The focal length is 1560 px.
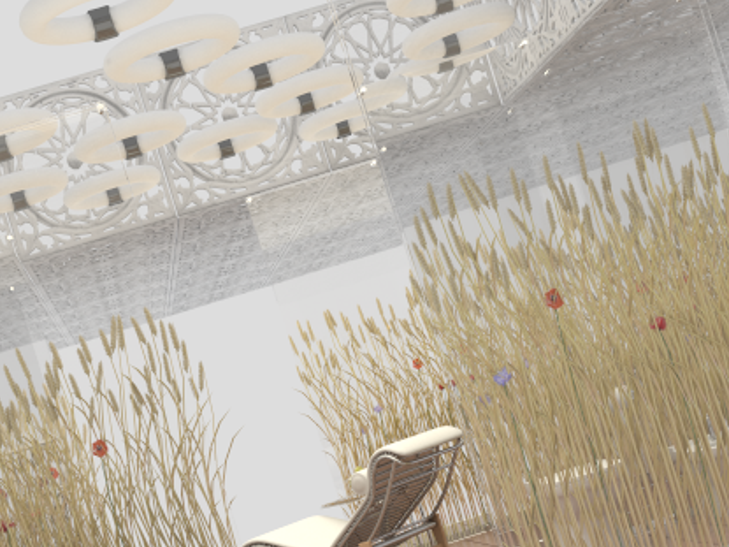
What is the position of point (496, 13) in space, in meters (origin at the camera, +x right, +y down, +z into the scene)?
(0.46, -0.90, 5.59)

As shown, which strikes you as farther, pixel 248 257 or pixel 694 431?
pixel 248 257

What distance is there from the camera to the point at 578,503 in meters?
5.41

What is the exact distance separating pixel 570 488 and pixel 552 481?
0.22 feet

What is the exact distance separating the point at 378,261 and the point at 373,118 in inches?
199

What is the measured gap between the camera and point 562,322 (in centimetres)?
548

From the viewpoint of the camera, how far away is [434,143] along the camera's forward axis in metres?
5.50

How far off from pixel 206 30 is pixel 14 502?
2.59m

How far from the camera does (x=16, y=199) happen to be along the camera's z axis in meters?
6.52

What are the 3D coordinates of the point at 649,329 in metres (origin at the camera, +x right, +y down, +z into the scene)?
(0.99, 0.20, 5.52)

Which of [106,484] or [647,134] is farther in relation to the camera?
[106,484]

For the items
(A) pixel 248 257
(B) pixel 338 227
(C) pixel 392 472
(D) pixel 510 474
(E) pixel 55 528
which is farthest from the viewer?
(A) pixel 248 257

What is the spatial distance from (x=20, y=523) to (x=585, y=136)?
278 centimetres

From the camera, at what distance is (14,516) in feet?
20.8

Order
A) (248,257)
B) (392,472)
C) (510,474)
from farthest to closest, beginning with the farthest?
(248,257) > (392,472) > (510,474)

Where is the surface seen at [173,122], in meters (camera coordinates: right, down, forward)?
(-1.16, -0.91, 9.47)

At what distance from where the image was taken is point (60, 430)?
6418 mm

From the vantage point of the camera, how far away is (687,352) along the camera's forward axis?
218 inches

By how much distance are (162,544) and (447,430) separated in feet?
8.25

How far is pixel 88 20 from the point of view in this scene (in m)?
7.07

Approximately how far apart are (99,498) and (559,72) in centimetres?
255

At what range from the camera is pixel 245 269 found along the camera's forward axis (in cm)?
1656

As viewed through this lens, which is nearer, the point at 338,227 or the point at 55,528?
the point at 55,528
